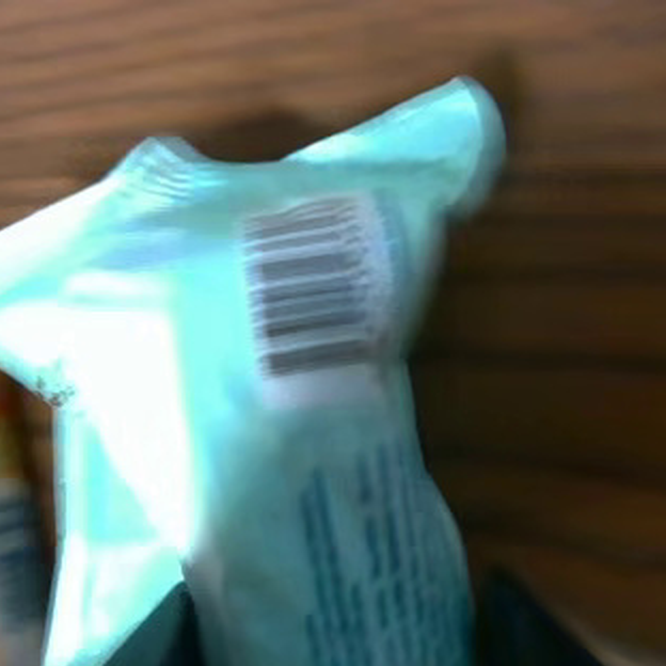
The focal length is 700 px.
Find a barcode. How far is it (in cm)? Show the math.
Location: (314, 259)
Opposite edges: (249, 305), (374, 287)
Apparent span = sqrt((374 - 249)^2 + (305 - 287)^2) = 126 px
Real span ≈ 1.4 cm
Distance from the camera = focal length * real span / apparent span = 700 * 1.4 / 126 = 7.8 cm
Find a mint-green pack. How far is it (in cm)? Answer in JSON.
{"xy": [195, 299], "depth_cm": 7.9}
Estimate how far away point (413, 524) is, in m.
0.079
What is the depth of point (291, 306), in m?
0.078
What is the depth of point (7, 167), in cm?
13.8
